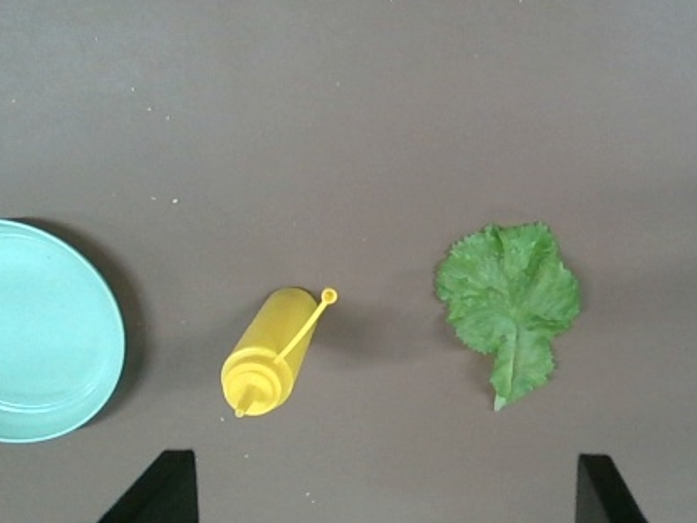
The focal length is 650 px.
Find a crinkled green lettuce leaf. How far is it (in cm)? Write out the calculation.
Location: (505, 284)
Endpoints: (476, 233), (551, 371)
Size in pixels = sqrt((551 - 476)^2 + (371 - 233)^2) = 157 px
Physical size ≈ 14.2 cm
Depth = focal length * physical size / size in pixels = 650 * 14.2 / 157 = 58.8 cm
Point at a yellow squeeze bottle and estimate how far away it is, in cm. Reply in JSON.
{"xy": [258, 372], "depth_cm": 42.0}
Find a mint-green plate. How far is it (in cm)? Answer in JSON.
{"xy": [9, 322], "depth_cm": 55.7}
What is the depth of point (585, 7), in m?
0.520
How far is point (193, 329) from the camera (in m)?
0.569
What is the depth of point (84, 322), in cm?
55.8
